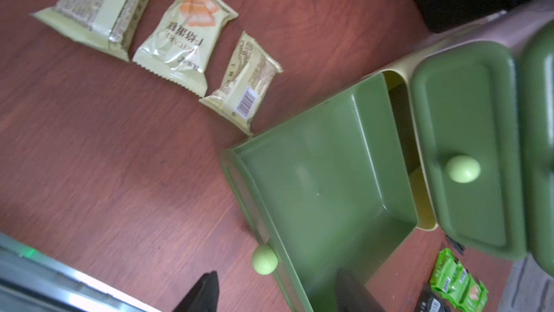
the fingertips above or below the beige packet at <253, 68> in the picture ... below
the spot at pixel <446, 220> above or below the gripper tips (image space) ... above
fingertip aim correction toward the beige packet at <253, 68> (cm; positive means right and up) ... -2.5, +7.0
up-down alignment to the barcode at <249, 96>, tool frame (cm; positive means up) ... +4.8
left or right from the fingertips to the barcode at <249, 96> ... left
